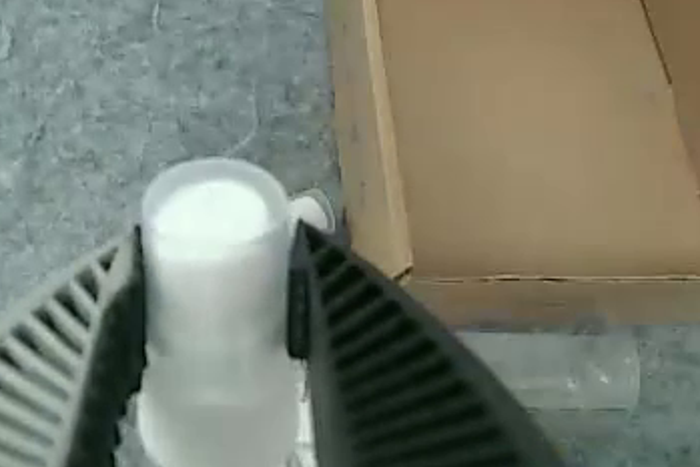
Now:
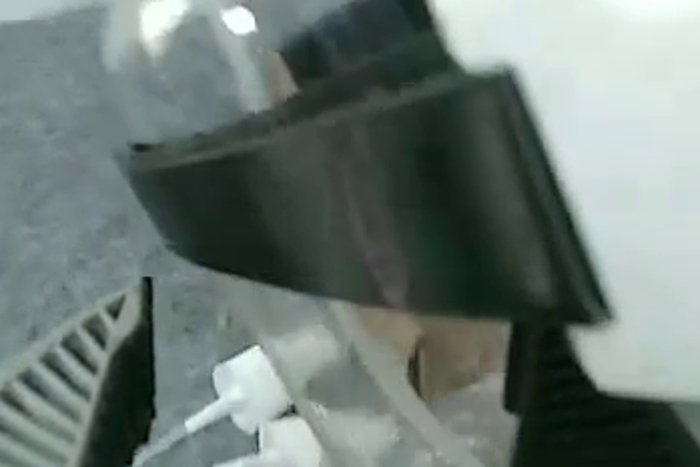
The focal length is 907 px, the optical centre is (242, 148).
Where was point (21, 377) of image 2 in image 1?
on the gripper
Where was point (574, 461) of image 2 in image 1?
on the gripper
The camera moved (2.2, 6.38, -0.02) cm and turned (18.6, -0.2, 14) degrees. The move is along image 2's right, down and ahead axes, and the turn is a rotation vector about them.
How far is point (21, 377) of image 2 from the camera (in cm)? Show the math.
In image 1: it moves with the camera, so can't triangulate
Depth by eye ≈ 10.2 cm
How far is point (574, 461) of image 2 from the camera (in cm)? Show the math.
In image 1: it moves with the camera, so can't triangulate
Depth by eye ≈ 8.6 cm
